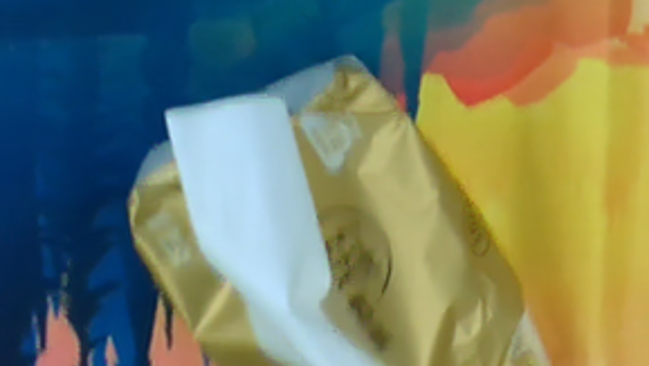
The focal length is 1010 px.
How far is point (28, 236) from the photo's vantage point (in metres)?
0.37

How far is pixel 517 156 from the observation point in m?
0.36

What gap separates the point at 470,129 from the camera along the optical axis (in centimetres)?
36.2

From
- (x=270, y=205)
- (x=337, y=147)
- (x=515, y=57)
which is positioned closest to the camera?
(x=270, y=205)

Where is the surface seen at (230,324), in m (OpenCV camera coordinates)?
(-0.030, 0.045, 0.323)

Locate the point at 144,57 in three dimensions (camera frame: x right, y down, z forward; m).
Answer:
(-0.062, -0.044, 0.367)

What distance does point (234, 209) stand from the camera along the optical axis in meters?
0.28

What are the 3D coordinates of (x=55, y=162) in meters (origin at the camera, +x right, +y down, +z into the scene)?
(-0.094, -0.007, 0.371)

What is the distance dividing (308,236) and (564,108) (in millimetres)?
117

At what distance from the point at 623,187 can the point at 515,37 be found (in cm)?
6.7

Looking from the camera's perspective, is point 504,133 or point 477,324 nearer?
point 477,324

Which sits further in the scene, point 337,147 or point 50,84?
point 50,84

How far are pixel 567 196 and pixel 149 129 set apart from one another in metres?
0.15

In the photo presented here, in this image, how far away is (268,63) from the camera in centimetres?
36.5

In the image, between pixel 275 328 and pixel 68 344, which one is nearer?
pixel 275 328

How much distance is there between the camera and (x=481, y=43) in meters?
0.36

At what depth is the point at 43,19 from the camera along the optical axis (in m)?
0.37

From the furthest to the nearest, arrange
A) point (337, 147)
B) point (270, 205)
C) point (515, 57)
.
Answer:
point (515, 57)
point (337, 147)
point (270, 205)

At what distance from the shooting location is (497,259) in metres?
0.33

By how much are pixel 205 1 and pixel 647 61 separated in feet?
0.52

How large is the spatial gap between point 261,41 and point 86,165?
0.248ft

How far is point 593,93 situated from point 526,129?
0.03 meters

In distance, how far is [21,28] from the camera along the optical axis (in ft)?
1.21
